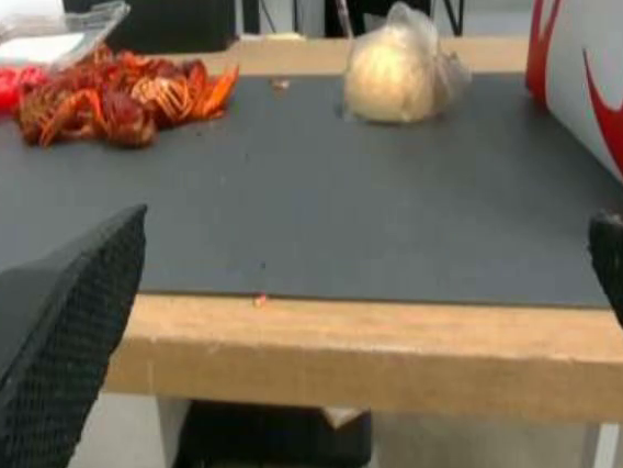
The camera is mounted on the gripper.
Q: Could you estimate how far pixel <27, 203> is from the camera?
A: 32.0 centimetres.
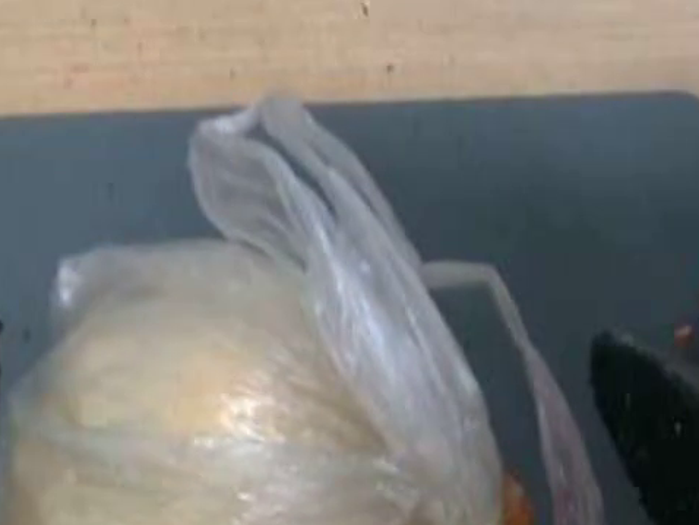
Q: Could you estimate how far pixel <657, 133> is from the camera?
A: 25.5 centimetres.
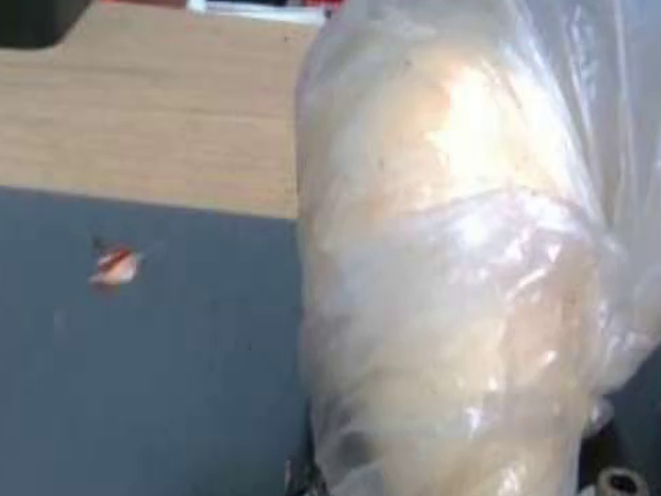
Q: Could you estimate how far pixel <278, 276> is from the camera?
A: 30.7 centimetres.
